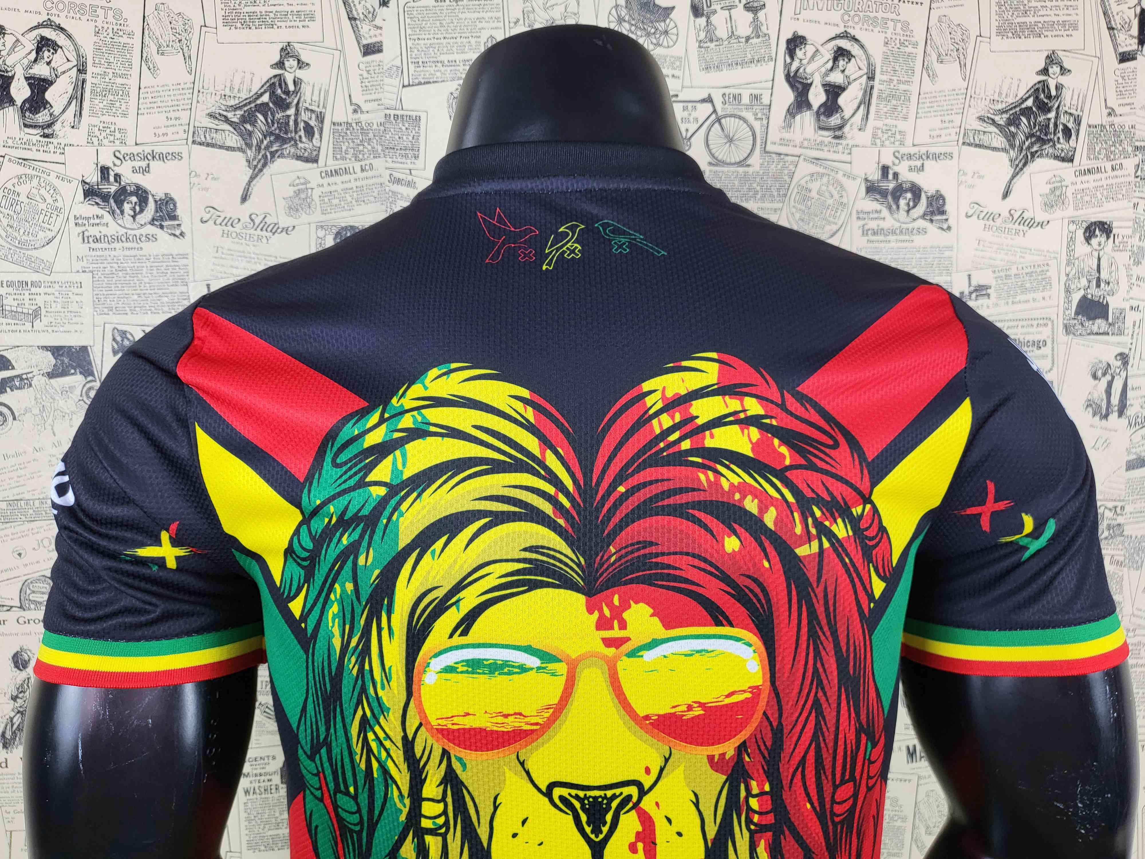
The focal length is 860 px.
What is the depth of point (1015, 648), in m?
0.459
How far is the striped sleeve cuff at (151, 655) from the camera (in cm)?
47.4
